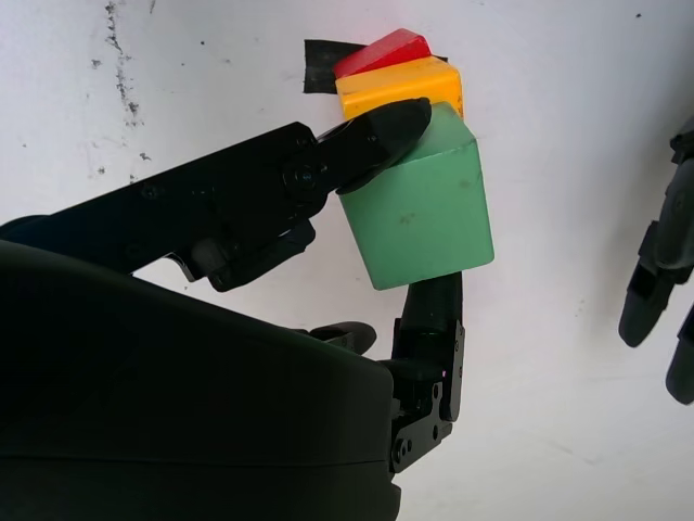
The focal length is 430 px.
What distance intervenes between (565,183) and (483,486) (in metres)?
0.39

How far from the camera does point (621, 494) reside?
550 millimetres

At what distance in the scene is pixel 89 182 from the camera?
0.909 ft

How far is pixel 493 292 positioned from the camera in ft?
1.16

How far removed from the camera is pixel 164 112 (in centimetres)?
25.7

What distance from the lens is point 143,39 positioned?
23.6 cm

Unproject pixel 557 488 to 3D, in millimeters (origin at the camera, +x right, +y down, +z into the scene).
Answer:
(252, 284, 528)

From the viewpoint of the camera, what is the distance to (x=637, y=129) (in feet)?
0.94

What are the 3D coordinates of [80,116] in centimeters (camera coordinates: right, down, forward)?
(-16.6, -8.7, 25.5)

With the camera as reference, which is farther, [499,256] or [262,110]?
[499,256]

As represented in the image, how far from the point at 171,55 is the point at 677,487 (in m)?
0.73

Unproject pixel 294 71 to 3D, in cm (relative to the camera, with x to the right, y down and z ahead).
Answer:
(-3.6, -11.2, 25.1)

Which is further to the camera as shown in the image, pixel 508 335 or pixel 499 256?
pixel 508 335

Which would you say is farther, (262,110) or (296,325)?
(296,325)

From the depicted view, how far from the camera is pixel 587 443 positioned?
480mm

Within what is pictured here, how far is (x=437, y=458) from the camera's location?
0.48 meters

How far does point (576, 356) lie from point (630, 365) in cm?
6.2

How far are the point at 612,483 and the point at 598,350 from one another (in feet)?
0.83

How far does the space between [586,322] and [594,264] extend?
0.06m

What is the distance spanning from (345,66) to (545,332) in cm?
29.0

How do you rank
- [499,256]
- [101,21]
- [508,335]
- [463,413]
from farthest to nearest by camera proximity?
[463,413], [508,335], [499,256], [101,21]

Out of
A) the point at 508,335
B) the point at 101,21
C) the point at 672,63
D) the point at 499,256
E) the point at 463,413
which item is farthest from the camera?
the point at 463,413

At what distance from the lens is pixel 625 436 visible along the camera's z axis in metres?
0.48
